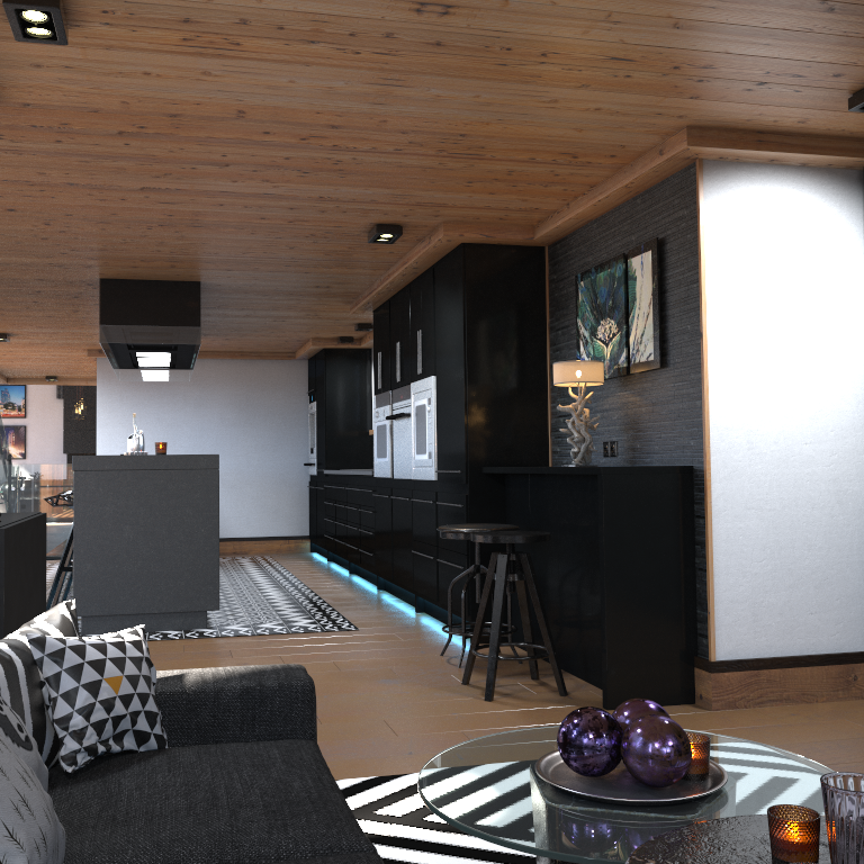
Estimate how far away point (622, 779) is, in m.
2.085
